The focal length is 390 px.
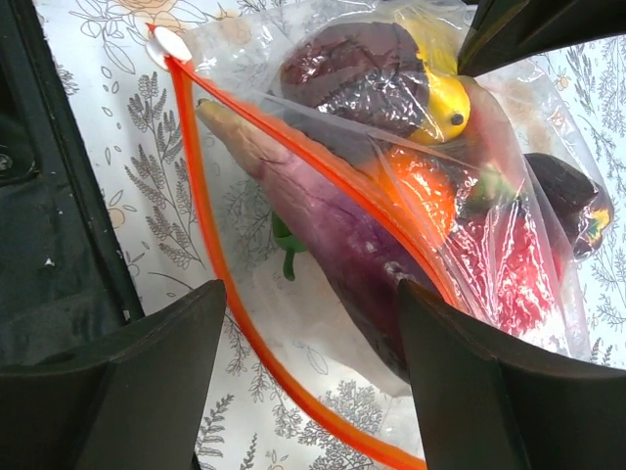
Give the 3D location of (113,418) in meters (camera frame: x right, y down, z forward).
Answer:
(-0.036, 0.032, 0.068)

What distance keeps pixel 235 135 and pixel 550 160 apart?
0.196 m

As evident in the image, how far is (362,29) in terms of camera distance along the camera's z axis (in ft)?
0.531

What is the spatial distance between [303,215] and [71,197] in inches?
5.14

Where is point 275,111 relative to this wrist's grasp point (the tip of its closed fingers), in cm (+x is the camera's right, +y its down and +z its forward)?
(-1.4, -7.0, 0.2)

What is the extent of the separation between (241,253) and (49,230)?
0.322 ft

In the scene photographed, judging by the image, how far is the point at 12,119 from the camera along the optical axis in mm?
187

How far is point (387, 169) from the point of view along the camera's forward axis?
153 mm

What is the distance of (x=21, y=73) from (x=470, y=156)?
0.223 metres

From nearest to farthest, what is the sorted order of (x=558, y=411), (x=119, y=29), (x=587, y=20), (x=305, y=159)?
(x=558, y=411), (x=305, y=159), (x=587, y=20), (x=119, y=29)

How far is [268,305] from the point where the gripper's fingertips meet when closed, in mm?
89

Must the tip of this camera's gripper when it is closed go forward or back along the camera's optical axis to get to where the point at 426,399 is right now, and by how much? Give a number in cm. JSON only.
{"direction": "back", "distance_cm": 3.9}

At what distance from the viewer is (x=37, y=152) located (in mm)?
192

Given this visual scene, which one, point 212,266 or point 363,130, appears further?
point 212,266

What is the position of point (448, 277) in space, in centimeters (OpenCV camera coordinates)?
(5.3, 1.5, 15.1)

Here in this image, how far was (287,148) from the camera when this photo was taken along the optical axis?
0.139 m

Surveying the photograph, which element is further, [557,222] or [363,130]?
[557,222]

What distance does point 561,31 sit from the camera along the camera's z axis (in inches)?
7.54

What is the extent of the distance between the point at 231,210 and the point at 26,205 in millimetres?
101

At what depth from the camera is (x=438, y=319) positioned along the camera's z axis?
101mm

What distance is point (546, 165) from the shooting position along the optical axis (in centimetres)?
23.2

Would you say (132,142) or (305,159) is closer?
(305,159)

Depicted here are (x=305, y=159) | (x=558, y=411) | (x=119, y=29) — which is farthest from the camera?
(x=119, y=29)

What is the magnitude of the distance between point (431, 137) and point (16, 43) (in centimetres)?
20.8

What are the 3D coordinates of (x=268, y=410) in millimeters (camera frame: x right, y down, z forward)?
(-27, 102, 229)

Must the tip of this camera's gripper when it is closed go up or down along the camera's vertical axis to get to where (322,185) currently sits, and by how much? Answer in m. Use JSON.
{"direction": "up", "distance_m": 0.039}

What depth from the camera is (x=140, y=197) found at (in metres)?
0.207
